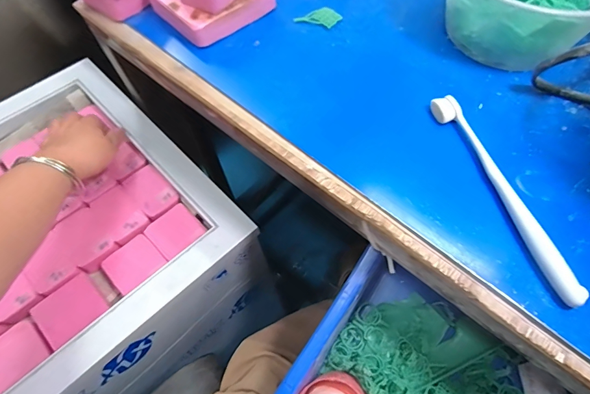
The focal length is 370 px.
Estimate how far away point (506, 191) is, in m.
0.270
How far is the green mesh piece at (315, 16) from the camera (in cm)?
37.8
